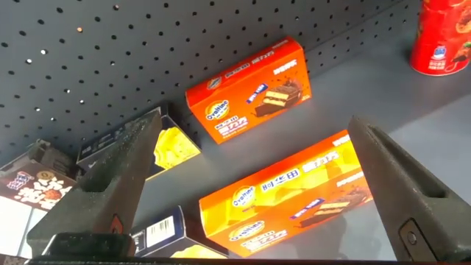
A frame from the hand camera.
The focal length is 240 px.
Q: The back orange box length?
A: 7.0 in
